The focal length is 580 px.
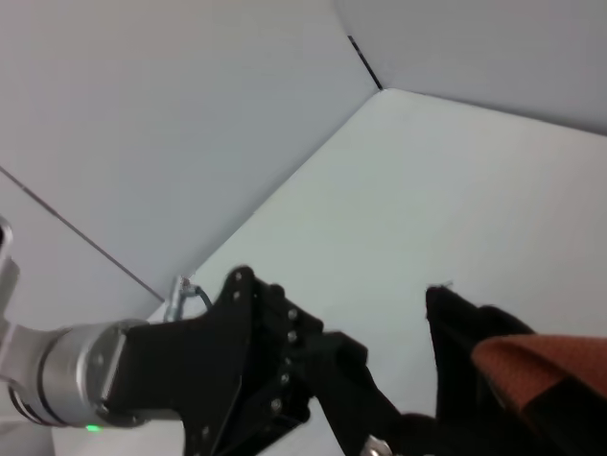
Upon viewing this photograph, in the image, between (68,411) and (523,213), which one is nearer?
(68,411)

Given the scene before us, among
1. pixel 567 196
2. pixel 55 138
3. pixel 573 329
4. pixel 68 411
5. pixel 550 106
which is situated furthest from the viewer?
pixel 55 138

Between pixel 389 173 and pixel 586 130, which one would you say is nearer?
pixel 586 130

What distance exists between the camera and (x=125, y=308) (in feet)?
2.44

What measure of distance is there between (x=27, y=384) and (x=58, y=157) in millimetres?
415

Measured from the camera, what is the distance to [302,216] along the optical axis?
2.265 ft

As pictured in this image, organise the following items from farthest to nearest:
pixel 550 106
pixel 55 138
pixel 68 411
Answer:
pixel 55 138
pixel 550 106
pixel 68 411

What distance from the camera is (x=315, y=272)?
60.9 centimetres

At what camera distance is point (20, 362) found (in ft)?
0.95

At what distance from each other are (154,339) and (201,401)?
0.05 meters

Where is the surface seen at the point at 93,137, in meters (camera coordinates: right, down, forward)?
(-0.234, -0.100, 0.654)

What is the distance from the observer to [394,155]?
0.67 m

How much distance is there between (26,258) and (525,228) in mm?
531

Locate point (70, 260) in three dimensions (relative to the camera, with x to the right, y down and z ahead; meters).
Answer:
(-0.273, 0.038, 0.690)

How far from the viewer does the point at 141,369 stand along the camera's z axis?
248mm

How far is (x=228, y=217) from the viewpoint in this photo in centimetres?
76.8

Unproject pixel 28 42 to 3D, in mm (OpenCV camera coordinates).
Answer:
(-276, -186, 592)

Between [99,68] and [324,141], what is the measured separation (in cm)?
30.3

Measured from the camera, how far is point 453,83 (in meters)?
0.66

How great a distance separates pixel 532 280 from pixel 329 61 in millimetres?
429

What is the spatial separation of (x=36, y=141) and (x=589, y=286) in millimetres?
549

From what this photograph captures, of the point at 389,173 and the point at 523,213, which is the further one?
the point at 389,173

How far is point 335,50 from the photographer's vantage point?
75.9 cm
